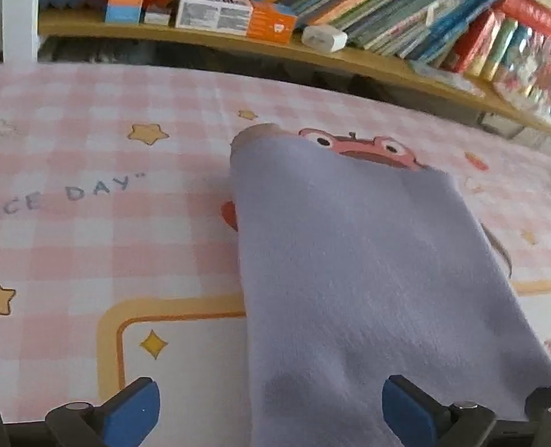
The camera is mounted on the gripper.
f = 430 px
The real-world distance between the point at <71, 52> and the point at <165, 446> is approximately 490 mm.
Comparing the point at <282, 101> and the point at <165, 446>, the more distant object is the point at <282, 101>.
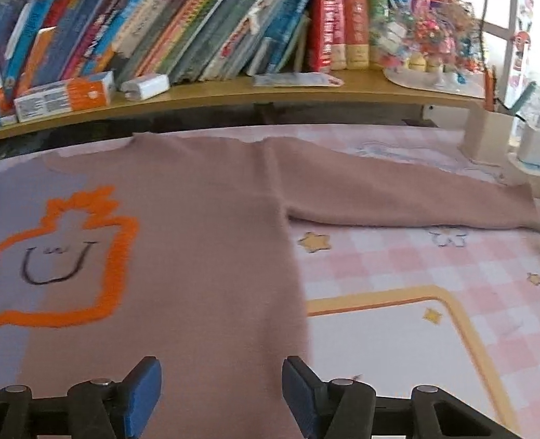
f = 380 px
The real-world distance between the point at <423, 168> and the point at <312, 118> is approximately 326 mm.
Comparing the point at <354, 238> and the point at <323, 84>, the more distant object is the point at <323, 84>.
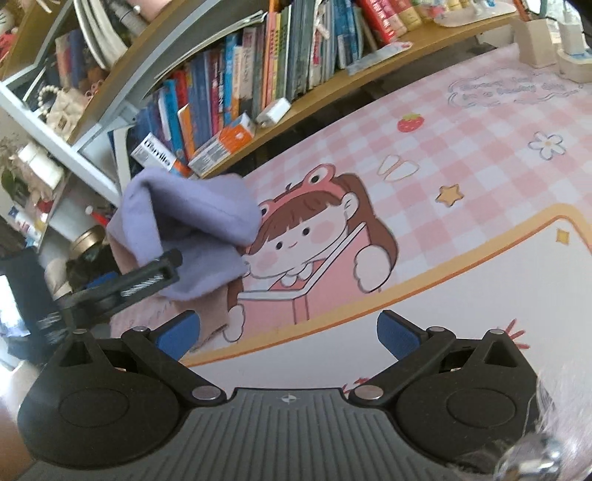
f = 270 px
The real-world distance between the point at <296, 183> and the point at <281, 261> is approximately 126 mm.
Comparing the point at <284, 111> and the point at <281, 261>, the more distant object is the point at <284, 111>.
